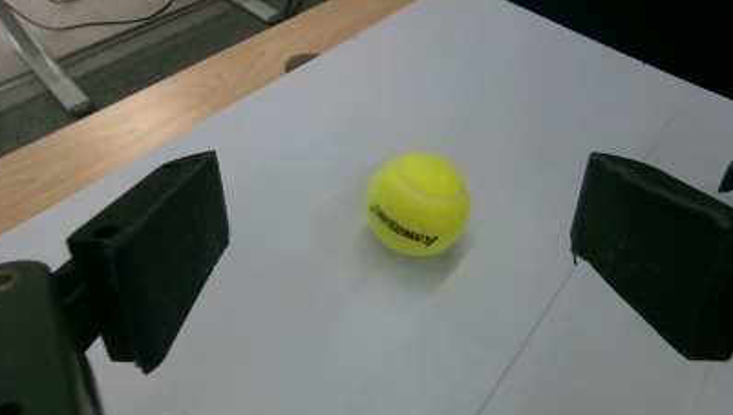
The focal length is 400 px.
| range to pixel (64, 30) | 61.3 in |
| pixel (101, 225) distance to camera | 2.6 in |
| depth of pixel (320, 21) | 18.9 in |
| Euclidean distance pixel (318, 24) to pixel (320, 21) | 0.3 in |
| pixel (123, 134) vs pixel (487, 13) nearer | pixel (123, 134) |
| camera range to pixel (324, 350) | 9.2 in |
| depth reading for pixel (318, 24) | 18.7 in |
